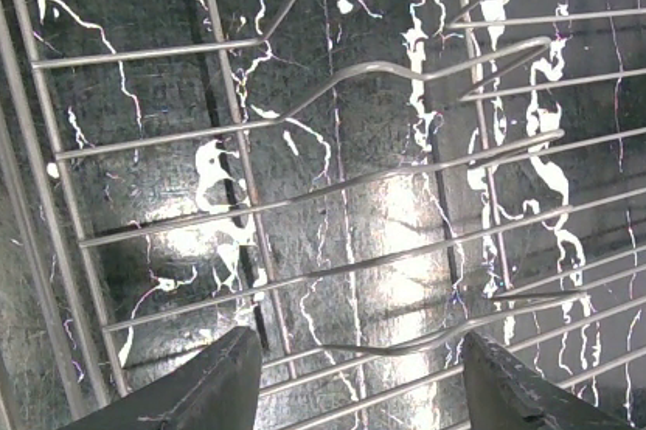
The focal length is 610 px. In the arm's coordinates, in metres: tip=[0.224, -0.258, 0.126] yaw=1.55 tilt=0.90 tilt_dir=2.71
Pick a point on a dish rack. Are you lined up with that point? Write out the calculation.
Dish rack: at (536, 256)
Spot straight below the gripper: (241, 298)
Error right in the image: about 0.157 m
Error up in the image: about 0.016 m
Image right, in the arm's axes = (cos(yaw), sin(yaw)) = (cos(1.55), sin(1.55)) = (0.021, 1.000)
Image up, in the arm's axes = (-sin(yaw), cos(yaw)) = (-1.000, 0.021)
Move = error right * image right + error up * image up = 0.157 * (0.021, 1.000) + 0.016 * (-1.000, 0.021) = (-0.013, 0.157) m
Goal = tip + move = (0.224, -0.258) + (-0.013, 0.157) = (0.211, -0.101) m
Distance to move = sqrt((-0.013)^2 + 0.157^2) = 0.158 m
Lined up (within 0.02 m)? 0.158 >= 0.02, so no
